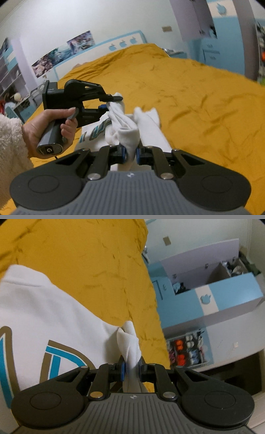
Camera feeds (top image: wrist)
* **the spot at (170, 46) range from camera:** 190.3 centimeters
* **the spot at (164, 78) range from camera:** 61.6 centimeters
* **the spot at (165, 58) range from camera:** 111.4 centimeters
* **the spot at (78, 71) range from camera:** 161.0 centimeters
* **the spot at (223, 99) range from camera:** 29.2 centimeters
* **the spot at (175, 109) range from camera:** 34.5 centimeters
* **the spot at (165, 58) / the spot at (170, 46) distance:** 107.1 centimeters
